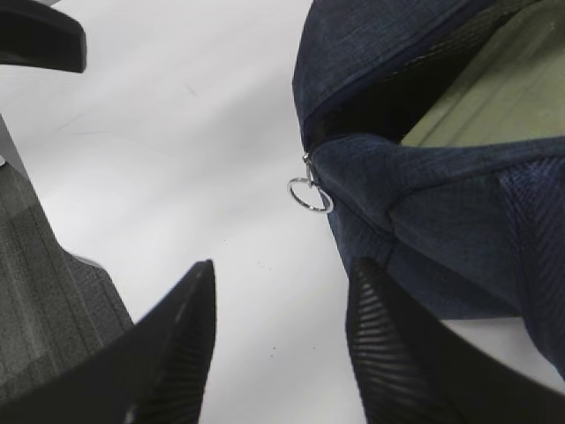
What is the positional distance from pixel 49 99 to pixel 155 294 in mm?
311

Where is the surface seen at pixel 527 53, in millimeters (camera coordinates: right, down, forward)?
(121, -71, 217)

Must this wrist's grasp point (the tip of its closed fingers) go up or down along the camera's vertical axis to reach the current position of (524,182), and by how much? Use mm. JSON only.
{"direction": "up", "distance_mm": 29}

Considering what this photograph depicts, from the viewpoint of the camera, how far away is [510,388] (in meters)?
0.064

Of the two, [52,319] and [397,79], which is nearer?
[397,79]

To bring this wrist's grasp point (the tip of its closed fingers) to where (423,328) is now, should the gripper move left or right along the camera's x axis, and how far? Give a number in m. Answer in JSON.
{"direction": "right", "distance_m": 0.028}

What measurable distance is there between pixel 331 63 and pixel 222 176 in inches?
8.15

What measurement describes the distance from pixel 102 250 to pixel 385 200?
28.0cm

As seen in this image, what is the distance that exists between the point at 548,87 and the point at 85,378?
22.0 cm

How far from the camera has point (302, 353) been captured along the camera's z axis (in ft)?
0.943

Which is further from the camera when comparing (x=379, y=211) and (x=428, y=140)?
(x=428, y=140)

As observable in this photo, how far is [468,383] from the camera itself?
65 millimetres

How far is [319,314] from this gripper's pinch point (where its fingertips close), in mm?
189

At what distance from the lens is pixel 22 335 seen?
54.15 inches

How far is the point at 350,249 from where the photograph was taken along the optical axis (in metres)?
0.268

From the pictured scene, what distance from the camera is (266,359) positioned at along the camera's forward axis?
0.290 metres

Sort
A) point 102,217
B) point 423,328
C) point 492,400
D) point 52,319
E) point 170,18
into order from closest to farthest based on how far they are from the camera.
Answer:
point 492,400 → point 423,328 → point 102,217 → point 170,18 → point 52,319

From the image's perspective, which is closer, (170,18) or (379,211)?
(379,211)

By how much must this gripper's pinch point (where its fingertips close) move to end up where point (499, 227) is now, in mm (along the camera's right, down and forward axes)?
(71, -15, 21)

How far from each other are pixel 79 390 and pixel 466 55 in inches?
9.64

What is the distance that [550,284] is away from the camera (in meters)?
0.134

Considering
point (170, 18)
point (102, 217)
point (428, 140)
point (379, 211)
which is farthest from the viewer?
point (170, 18)

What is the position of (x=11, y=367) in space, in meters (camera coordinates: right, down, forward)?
(-0.825, 0.518, 1.318)

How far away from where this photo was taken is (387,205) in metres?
0.172

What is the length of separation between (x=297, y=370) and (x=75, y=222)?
0.243 meters

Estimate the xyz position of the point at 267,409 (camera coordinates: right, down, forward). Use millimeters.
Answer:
(-10, 133, 273)

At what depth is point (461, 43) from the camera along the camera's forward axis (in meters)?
0.235
